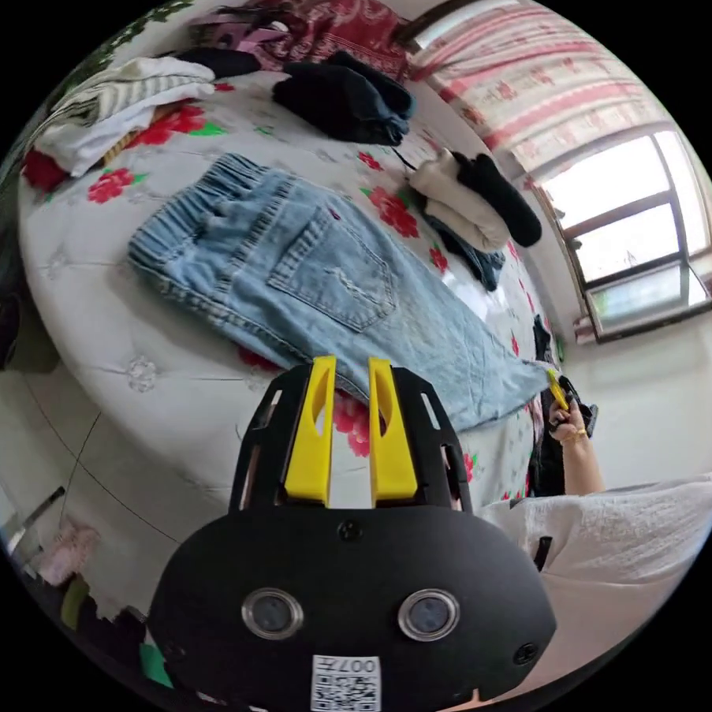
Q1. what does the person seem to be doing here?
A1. they seem to be folding or straightening clothes on a bed using hand-held grippers.

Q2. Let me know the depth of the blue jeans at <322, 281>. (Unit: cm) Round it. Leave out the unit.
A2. 23

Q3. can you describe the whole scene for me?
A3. a black gripper with yellow fingers is held over a mattress where a pair of light denim pants is laid out. other clothes sit in piles around it, and a hand on the right holds another yellow-tipped tool near the end of the pants. there's a window with a red and white curtain on the right side of the room.

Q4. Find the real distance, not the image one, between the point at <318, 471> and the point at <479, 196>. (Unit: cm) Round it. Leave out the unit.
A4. 56

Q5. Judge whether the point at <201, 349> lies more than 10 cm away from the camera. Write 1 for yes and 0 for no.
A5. 1

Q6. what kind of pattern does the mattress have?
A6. it's white with red flowers and green leaves.

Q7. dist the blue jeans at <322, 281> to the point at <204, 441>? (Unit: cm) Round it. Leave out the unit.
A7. 19

